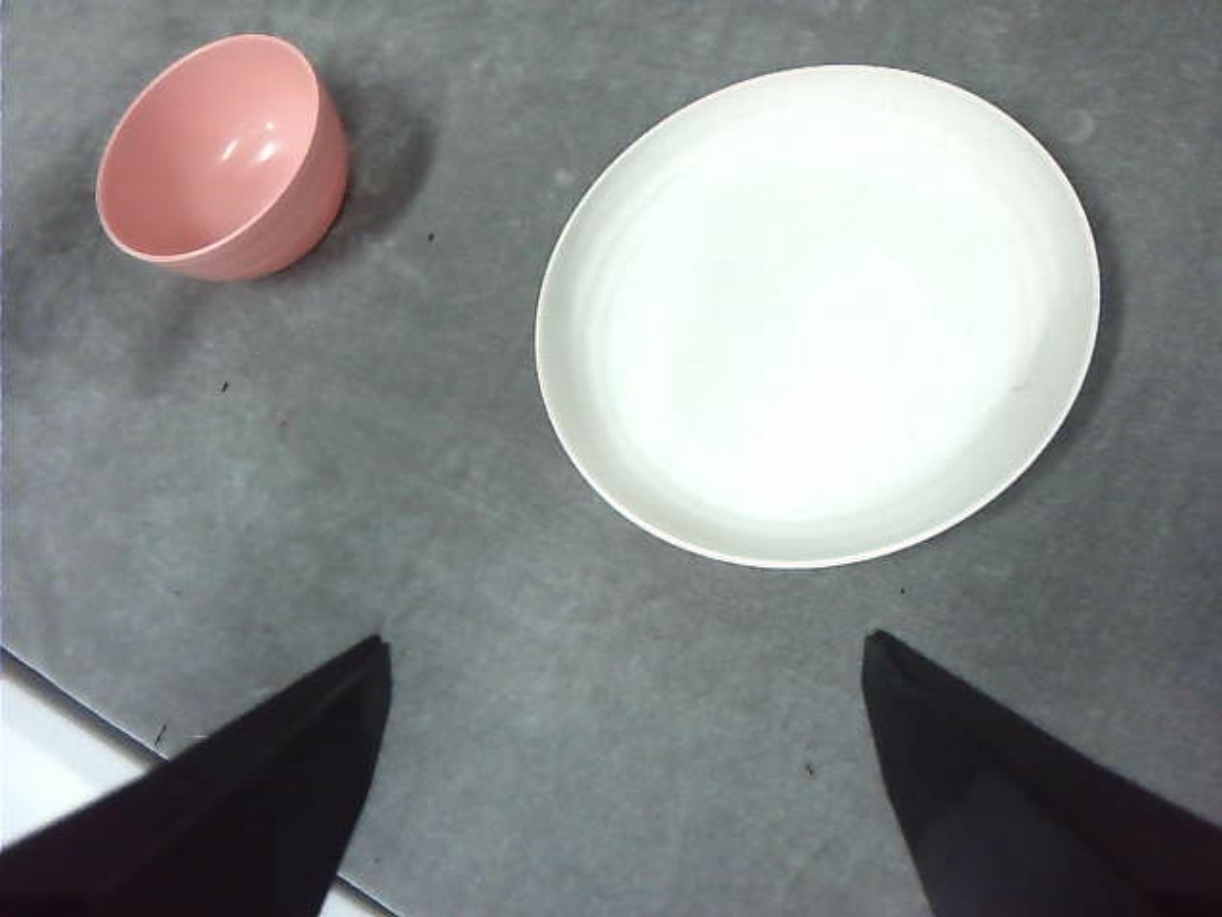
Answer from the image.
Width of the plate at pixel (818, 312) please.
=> 203mm
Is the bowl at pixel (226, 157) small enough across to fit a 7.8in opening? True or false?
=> true
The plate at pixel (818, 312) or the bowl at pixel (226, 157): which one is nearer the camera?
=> the plate
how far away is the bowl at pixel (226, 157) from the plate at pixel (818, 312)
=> 313mm
